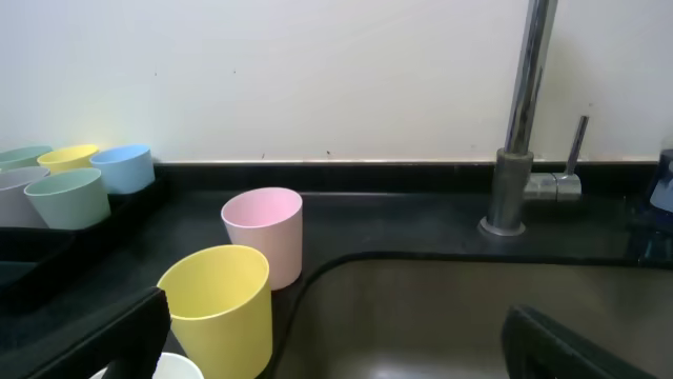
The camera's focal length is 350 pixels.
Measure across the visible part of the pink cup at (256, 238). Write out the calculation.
True span ~ 6.4 cm
Opposite edges: (230, 238), (301, 238)
Span in pixels = 301 - 230 = 71 px
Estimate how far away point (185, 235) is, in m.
0.43
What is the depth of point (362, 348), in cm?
27.4
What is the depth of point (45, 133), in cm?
54.6
